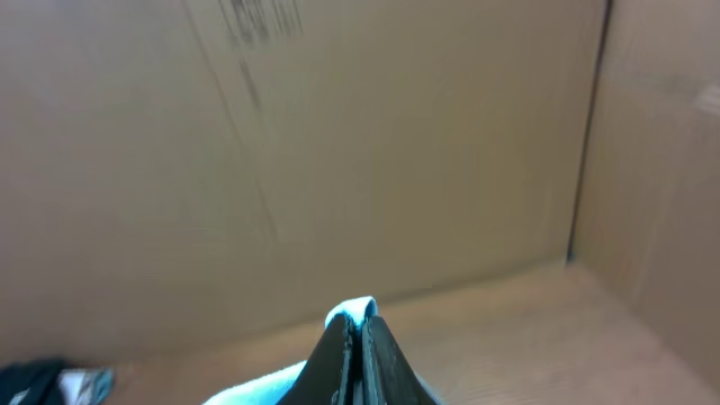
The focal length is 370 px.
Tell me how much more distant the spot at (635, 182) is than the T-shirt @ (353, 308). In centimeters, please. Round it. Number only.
56
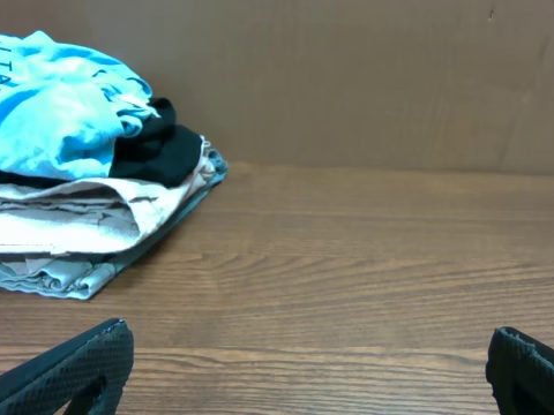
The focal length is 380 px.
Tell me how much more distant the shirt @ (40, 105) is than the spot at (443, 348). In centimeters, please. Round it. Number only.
5
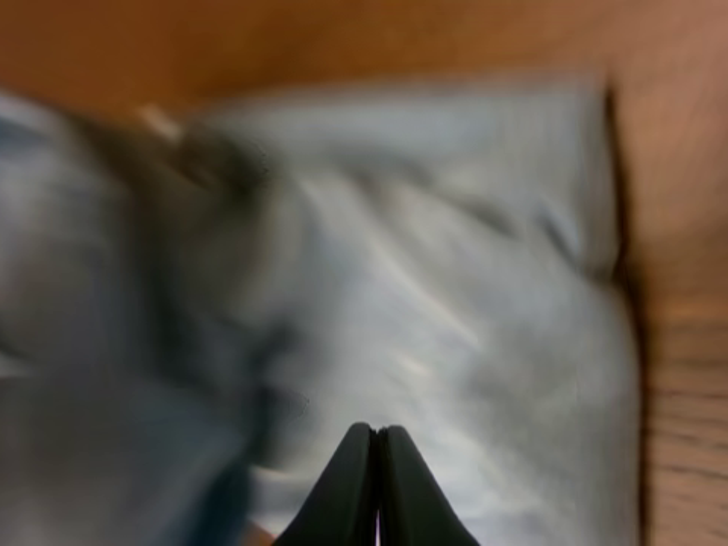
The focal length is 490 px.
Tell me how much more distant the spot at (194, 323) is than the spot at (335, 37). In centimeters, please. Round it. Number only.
4
